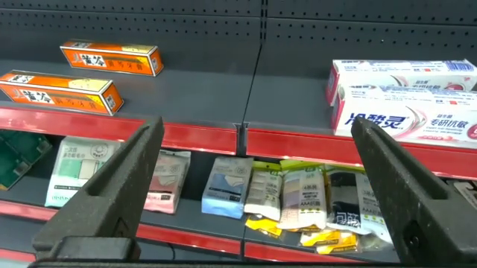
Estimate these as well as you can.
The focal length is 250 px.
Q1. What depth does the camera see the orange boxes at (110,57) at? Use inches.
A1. 17.9 inches.

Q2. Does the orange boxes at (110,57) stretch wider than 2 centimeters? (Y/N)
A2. Y.

